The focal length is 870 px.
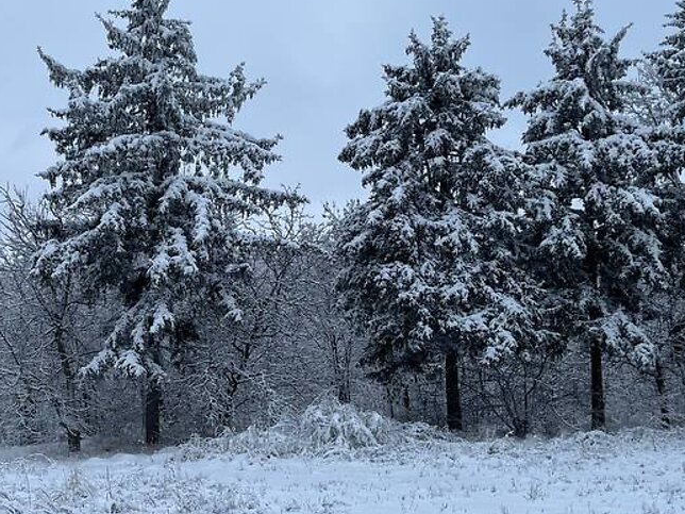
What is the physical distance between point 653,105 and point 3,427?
25.9 meters

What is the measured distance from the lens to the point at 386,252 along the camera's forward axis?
26.8 meters

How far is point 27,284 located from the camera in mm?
29829

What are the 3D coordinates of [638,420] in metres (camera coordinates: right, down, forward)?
(10.58, 6.04, 34.45)

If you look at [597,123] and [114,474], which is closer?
[114,474]

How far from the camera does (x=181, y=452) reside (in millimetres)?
21807

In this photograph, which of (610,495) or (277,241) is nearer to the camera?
(610,495)

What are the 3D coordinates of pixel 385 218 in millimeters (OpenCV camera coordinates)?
(1153, -1126, 26540)

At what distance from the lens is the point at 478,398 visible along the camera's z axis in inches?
1297

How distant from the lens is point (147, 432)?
2521cm

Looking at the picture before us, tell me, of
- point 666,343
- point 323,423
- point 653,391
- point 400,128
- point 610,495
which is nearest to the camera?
point 610,495

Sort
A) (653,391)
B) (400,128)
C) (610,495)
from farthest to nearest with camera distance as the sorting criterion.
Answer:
(653,391), (400,128), (610,495)

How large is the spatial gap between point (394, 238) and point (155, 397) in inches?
332

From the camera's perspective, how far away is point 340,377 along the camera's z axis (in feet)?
115

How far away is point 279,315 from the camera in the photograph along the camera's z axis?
31.8m

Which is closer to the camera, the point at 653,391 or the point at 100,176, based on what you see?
the point at 100,176

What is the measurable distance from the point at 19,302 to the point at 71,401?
17.1ft

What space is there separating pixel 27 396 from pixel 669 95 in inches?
947

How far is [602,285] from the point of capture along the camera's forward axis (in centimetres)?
2966

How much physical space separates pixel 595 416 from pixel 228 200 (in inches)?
543

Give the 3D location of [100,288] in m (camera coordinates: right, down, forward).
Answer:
(-7.40, 0.98, 25.81)

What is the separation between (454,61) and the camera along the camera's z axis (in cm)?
2798

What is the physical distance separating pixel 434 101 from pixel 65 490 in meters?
18.9
